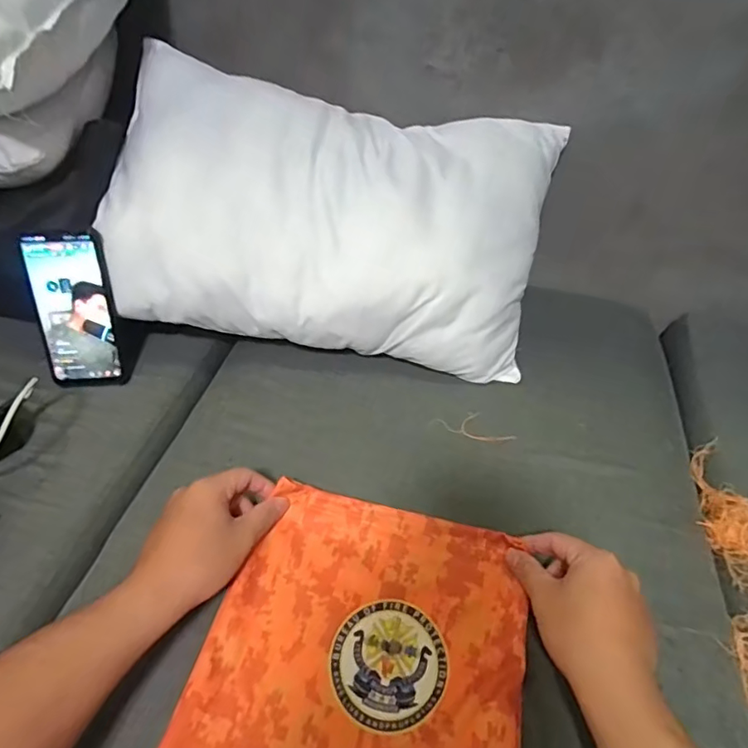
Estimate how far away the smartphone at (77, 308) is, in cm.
56.3
